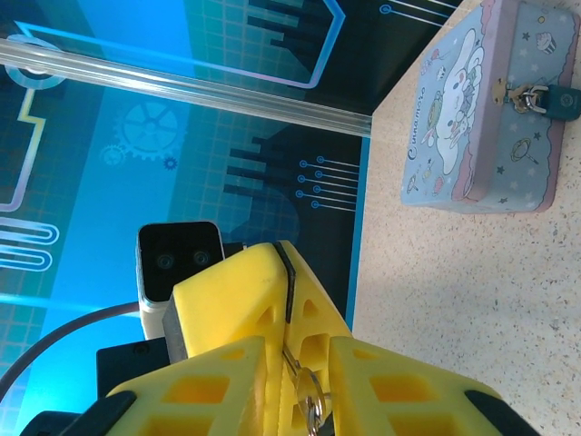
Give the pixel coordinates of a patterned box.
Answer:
[472, 109]
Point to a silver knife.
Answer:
Silver knife not found
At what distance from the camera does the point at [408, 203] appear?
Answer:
37.9 centimetres
